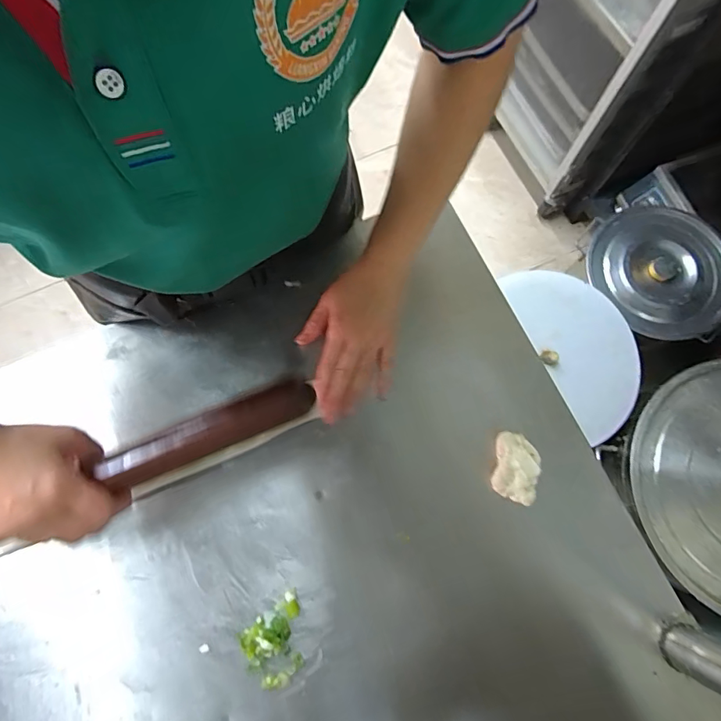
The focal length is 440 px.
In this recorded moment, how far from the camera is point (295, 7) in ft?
0.56

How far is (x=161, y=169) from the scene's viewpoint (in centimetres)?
19.5

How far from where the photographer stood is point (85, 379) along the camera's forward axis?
4.761 feet

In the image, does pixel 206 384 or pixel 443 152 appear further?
pixel 206 384

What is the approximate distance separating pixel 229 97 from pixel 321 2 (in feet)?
0.17

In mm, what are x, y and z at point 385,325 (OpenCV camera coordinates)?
(25, -35, 442)

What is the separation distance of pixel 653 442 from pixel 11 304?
1.84 meters

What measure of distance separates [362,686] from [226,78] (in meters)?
0.48

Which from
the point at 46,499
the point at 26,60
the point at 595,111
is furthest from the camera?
the point at 595,111

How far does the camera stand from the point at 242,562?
0.43 meters

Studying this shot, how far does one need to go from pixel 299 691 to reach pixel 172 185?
43.0cm

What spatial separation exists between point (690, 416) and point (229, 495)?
89.4cm

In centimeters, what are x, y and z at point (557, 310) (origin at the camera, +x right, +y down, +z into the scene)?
(45.0, -11.4, 101.5)

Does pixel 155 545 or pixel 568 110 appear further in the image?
pixel 568 110

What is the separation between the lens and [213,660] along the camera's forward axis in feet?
1.35

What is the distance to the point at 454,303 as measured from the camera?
53.0 centimetres

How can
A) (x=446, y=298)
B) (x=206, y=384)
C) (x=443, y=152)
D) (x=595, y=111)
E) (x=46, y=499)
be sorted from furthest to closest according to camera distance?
(x=595, y=111)
(x=446, y=298)
(x=206, y=384)
(x=443, y=152)
(x=46, y=499)

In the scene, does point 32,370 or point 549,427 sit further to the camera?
point 32,370

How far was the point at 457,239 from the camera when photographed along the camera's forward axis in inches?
20.57

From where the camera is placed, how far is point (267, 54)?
175mm

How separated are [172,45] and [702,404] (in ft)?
3.44

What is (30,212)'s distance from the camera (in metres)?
0.20

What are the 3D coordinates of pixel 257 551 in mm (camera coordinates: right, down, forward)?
(-100, 185, 431)
